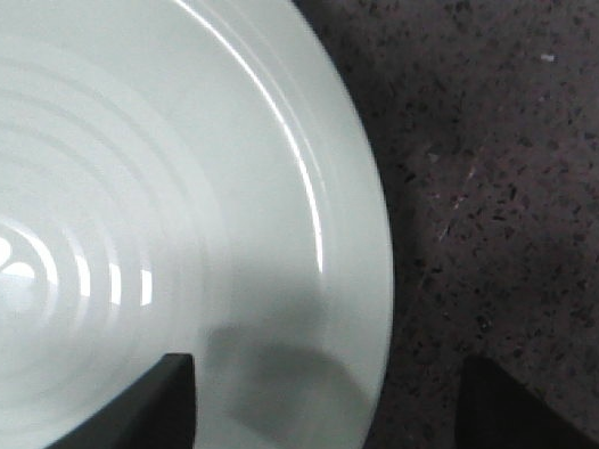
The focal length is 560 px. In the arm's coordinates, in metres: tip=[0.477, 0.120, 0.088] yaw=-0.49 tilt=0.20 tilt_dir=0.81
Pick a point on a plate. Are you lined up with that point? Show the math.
Plate: pixel (175, 194)
Going straight down, the gripper lands at: (324, 362)
Offset right in the picture: about -0.036 m
Offset up in the picture: about 0.041 m
Picture right, in the arm's axes = (cos(yaw), sin(yaw)) = (cos(-0.49), sin(-0.49)) = (0.882, -0.471)
Picture up, in the arm's axes = (-sin(yaw), cos(yaw)) = (0.471, 0.882)
Move = offset right * picture right + offset up * picture up = -0.036 * (0.882, -0.471) + 0.041 * (0.471, 0.882) = (-0.012, 0.053) m
New position = tip + move = (0.477, 0.120) + (-0.012, 0.053) = (0.465, 0.173) m
Length of the move = sqrt((-0.012)^2 + 0.053^2) = 0.054 m
Lined up (within 0.02 m)? 0.054 >= 0.02, so no
